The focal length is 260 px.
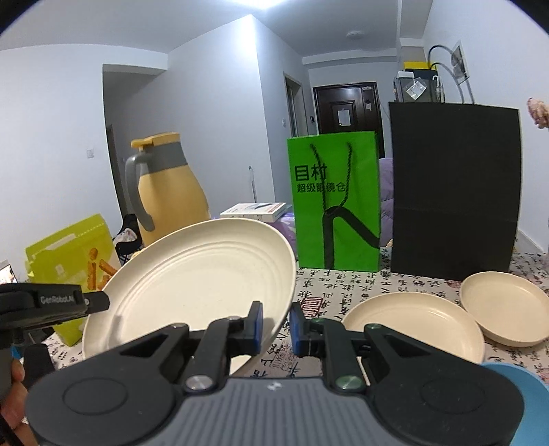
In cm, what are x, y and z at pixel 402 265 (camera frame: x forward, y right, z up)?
(46.5, 25.2, -3.6)

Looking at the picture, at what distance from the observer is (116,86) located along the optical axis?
9.539 feet

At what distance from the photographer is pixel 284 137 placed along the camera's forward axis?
3.137 metres

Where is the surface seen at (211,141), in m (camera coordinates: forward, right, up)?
(2.906, -0.796, 1.309)

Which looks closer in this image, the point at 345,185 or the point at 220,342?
the point at 220,342

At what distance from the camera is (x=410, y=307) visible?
1.150 ft

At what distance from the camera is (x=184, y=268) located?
223 millimetres

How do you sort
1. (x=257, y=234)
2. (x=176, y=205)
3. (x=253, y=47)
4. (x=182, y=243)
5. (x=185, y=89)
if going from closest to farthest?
(x=257, y=234), (x=182, y=243), (x=176, y=205), (x=253, y=47), (x=185, y=89)

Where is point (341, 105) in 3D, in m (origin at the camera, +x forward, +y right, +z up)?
(4.161, 1.237, 2.673)

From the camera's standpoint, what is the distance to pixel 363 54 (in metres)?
3.370

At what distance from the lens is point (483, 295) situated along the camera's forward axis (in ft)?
1.081

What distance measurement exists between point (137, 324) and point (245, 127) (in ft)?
9.506

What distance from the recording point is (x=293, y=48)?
3325 mm

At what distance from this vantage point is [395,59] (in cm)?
326.6

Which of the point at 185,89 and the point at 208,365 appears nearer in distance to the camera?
the point at 208,365

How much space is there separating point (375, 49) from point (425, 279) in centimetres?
473.7

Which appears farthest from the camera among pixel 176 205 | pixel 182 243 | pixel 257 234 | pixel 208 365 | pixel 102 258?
pixel 102 258

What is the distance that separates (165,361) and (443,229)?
0.476m

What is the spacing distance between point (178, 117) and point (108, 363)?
362.1 centimetres

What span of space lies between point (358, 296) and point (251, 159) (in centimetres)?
267.2

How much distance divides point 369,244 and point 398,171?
15.3 centimetres

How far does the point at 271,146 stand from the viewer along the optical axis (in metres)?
2.778

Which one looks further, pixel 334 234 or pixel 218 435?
pixel 334 234
